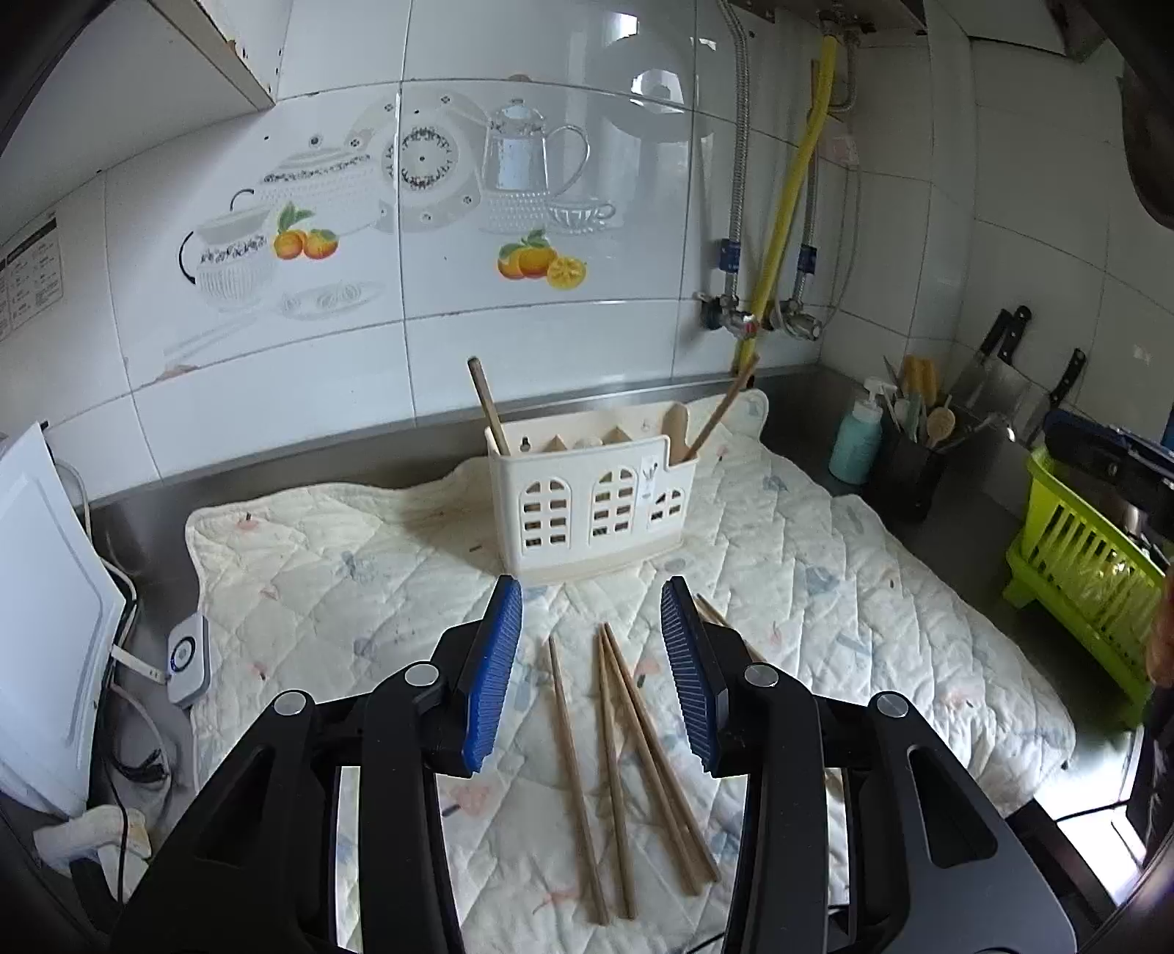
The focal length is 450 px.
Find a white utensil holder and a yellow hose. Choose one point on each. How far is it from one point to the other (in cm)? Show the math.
White utensil holder: pixel (580, 511), depth ≈ 38.9 cm
Yellow hose: pixel (797, 173), depth ≈ 41.9 cm
Gap in the image plane ≈ 47.5 cm
Depth gap = 41.9 - 38.9 = 3.0 cm
Total distance = √(gap in the image plane² + depth gap²) = √(47.5² + 3.0²) = 47.6 cm
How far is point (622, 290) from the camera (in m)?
0.494
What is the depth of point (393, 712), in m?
0.064
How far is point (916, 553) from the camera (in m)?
0.469
